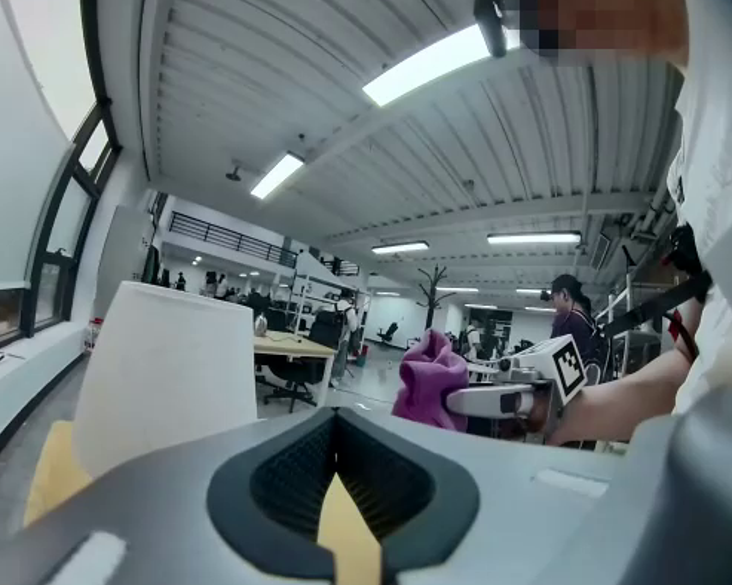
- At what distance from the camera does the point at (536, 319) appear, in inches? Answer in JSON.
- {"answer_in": 177.8}
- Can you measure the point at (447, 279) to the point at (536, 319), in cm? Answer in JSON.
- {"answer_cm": 224.3}
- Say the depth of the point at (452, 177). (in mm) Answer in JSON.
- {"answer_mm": 2438}
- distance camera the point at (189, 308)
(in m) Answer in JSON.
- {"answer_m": 0.146}
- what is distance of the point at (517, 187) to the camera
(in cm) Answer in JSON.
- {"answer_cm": 230.6}
